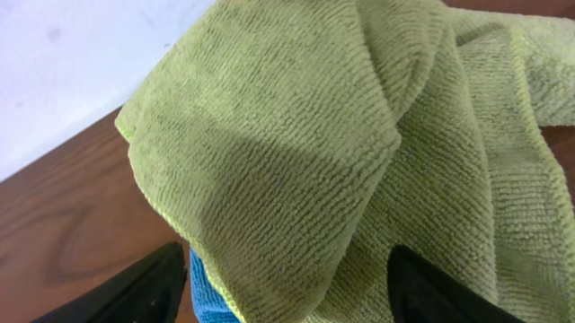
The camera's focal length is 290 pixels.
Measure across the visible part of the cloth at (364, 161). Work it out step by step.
Real span: about 15.0 cm
Endpoints: (130, 161), (555, 161)
Apparent span = 555 - 130 = 425 px
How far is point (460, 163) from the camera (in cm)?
9.2
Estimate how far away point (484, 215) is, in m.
0.088
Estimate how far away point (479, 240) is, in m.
0.087
